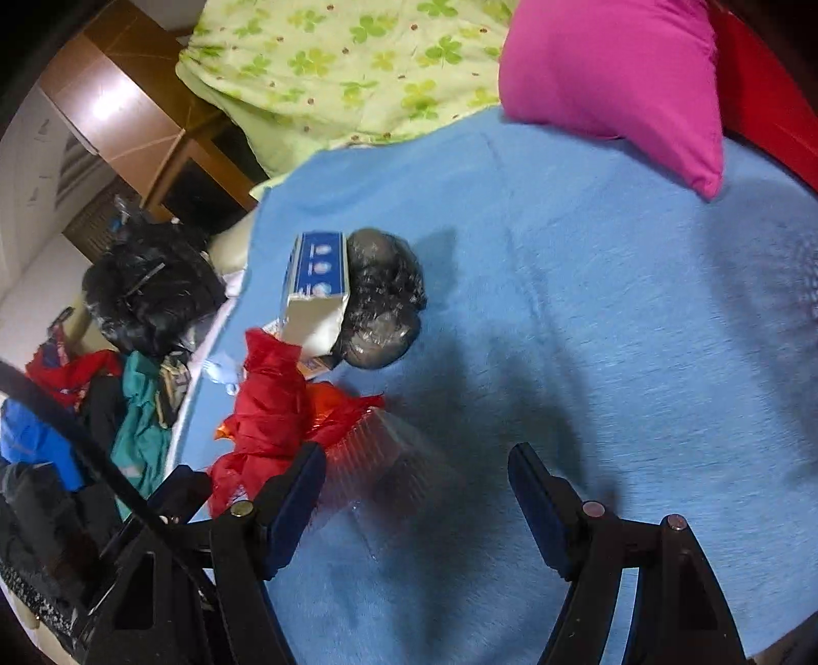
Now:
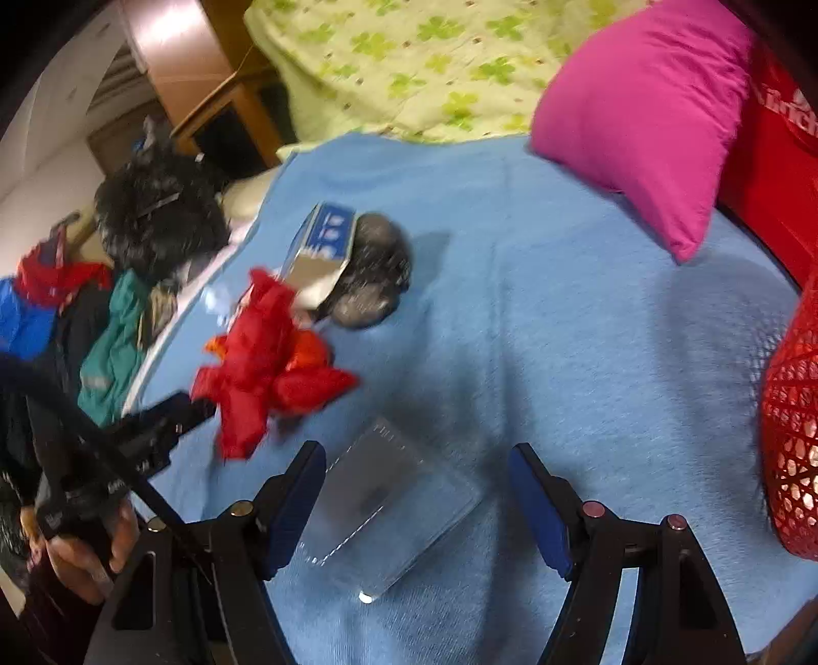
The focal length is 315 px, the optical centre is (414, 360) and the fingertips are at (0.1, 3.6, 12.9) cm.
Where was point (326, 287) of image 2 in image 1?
[333, 327]
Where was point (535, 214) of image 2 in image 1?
[540, 183]
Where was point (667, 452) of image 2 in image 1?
[762, 430]
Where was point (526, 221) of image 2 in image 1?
[534, 193]
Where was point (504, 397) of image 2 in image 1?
[573, 411]
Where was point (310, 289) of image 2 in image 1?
[316, 334]
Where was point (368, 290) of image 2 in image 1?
[381, 320]
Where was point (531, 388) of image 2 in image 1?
[602, 393]
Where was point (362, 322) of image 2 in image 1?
[385, 357]
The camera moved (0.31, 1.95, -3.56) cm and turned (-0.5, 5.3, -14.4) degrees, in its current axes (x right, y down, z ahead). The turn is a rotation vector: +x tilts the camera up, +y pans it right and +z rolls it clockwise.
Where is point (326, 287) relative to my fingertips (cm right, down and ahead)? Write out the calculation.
In image 1: (333, 327)
Lens distortion: too large to triangulate
Depth by eye ≈ 23.9 cm
Right of the camera ≈ -7.0 cm
Down from the camera ≈ -5.8 cm
Offset = (right, down, depth) - fingertips = (-7.0, -5.8, 23.9) - (0.1, 3.6, 12.9) = (-7.1, -9.4, 11.0) cm
Between the fingers? no
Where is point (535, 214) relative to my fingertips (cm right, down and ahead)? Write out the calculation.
In image 1: (540, 183)
Lens distortion: too large to triangulate
Depth by eye ≈ 27.5 cm
Right of the camera ≈ 12.2 cm
Down from the camera ≈ -14.8 cm
Offset = (right, down, depth) - fingertips = (12.2, -14.8, 27.5) - (0.1, 3.6, 12.9) = (12.1, -18.4, 14.6) cm
Between the fingers? no
